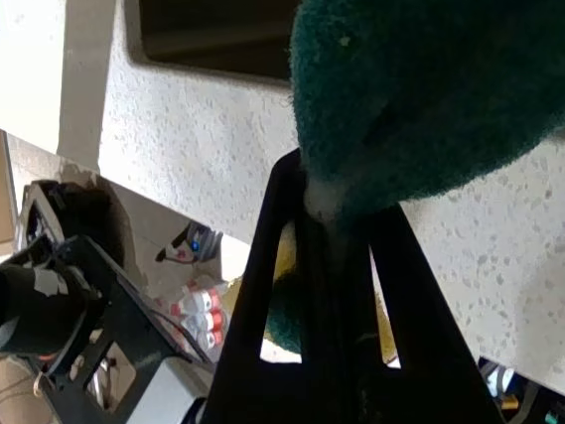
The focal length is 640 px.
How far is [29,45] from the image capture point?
62.9cm

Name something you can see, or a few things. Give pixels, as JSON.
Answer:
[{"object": "green face clearly", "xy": [452, 27]}]

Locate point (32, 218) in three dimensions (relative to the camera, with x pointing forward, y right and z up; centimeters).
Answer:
(256.8, -102.2, -2.8)

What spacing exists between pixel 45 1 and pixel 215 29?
18.6 centimetres

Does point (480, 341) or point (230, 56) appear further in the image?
point (230, 56)

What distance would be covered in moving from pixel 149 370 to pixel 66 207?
1964 mm

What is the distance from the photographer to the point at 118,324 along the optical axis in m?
0.616

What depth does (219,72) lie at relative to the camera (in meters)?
0.401

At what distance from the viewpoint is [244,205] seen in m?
0.392

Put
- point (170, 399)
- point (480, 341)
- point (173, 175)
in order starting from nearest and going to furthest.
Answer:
1. point (480, 341)
2. point (173, 175)
3. point (170, 399)

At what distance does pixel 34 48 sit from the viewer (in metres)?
0.616

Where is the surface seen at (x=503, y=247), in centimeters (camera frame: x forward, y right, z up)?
(25.8, 8.9, -1.4)

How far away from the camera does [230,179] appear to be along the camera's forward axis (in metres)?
0.399

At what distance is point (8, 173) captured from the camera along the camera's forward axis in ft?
10.591

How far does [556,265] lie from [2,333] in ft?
1.642

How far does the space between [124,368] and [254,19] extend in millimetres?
343

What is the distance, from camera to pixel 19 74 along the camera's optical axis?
66.3 cm
